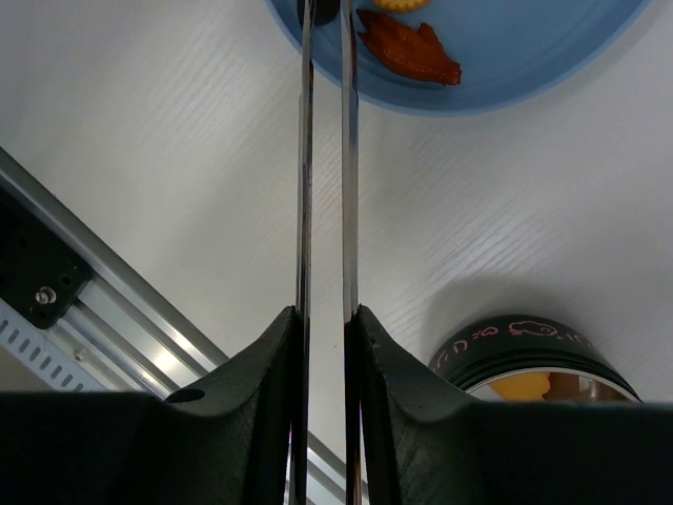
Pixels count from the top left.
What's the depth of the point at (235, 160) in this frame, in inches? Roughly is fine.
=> Somewhere near 10 inches.
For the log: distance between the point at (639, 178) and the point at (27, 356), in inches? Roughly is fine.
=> About 18 inches apart.
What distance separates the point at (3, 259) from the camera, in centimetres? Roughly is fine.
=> Looks like 30 centimetres.
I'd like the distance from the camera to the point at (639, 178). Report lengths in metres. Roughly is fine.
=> Roughly 0.22 metres from the viewpoint.
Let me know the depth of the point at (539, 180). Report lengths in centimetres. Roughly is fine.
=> Looks like 23 centimetres.
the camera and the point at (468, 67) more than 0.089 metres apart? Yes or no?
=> yes
